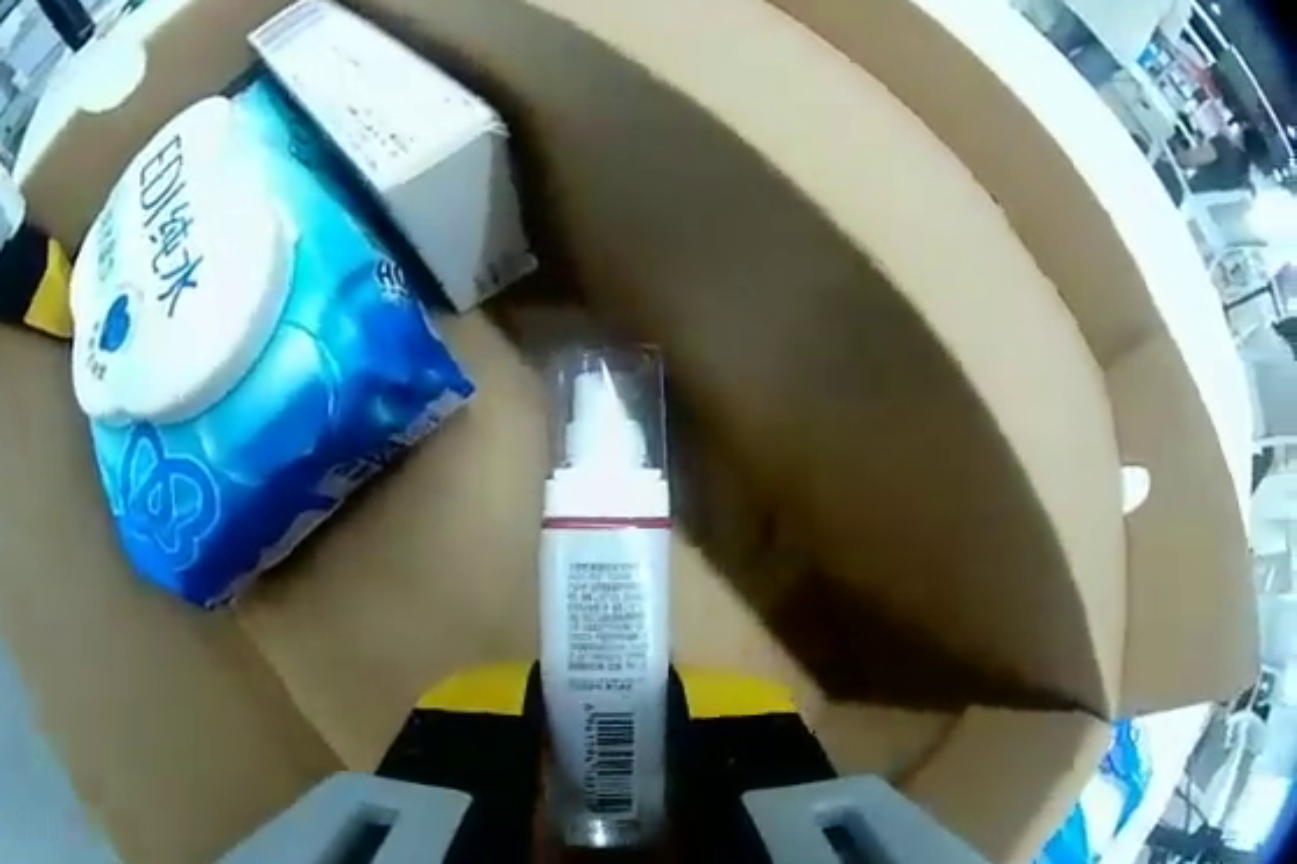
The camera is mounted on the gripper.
### Teleop here, how wide is the white spray bottle so I can set the jaws, in cm?
2.8

### Depth to the white carton, please. In cm, please.
7.4

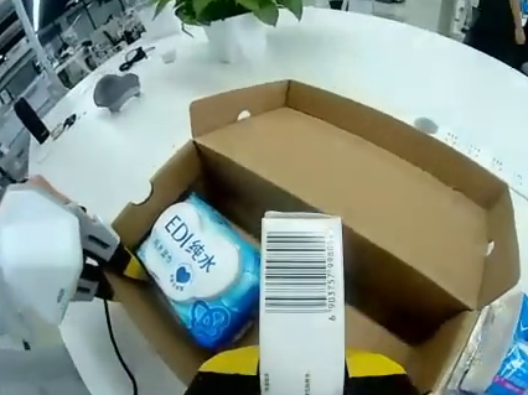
### Teleop here, how wide is the barcode so I can set the jaws, in cm?
2.1

### Depth to the blue-and-white wet-wipe pack, please. In cm, please.
20.3

